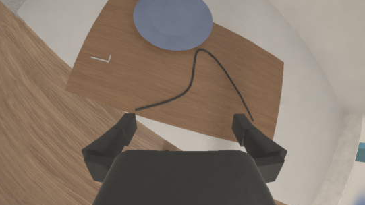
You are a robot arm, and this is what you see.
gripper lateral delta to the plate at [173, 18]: left: 3.2 centimeters
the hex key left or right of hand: left
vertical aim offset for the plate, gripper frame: up: 13.8 centimeters
